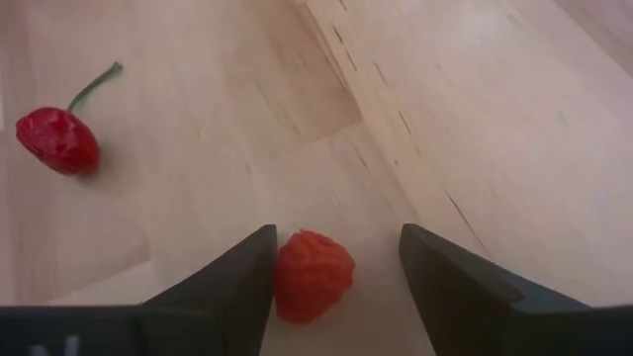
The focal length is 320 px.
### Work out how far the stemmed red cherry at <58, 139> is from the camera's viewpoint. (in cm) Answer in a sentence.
Relative to the camera, the stemmed red cherry at <58, 139> sits at a depth of 11 cm.

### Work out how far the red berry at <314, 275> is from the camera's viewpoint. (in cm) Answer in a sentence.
Relative to the camera, the red berry at <314, 275> sits at a depth of 9 cm.

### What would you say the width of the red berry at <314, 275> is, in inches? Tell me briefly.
In reality, the red berry at <314, 275> is 1 in wide.

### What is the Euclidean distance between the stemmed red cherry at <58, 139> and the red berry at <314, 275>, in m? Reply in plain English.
Straight-line distance, the stemmed red cherry at <58, 139> to the red berry at <314, 275>: 0.10 m.

